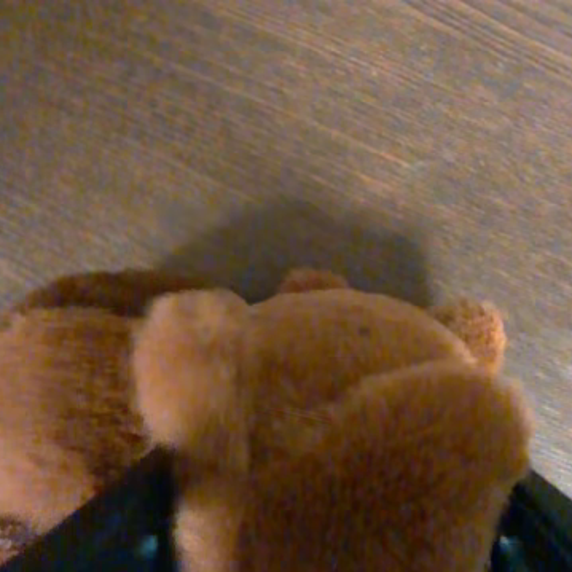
Query: Are my fingertips within 0.4 inches of the brown plush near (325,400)?
Result: no
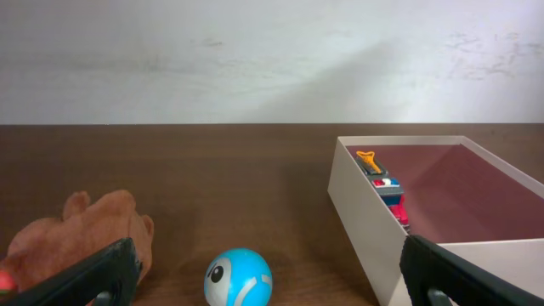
Query: Are my fingertips within 20 inches of the brown plush?
Result: yes
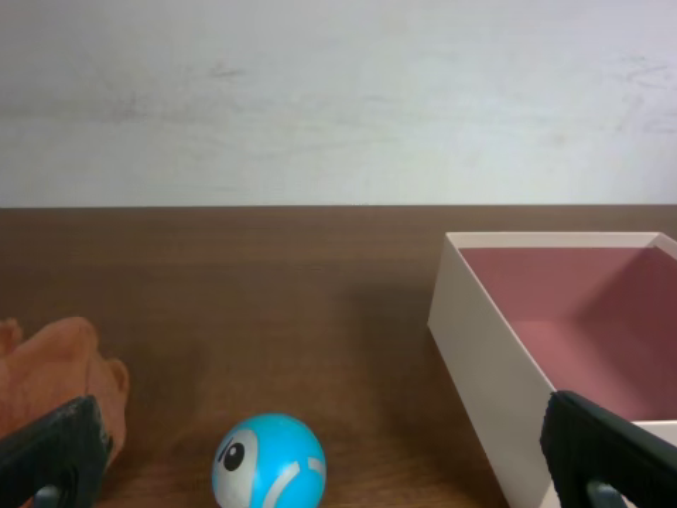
Query: Are my fingertips within 4 inches of the blue ball?
Result: no
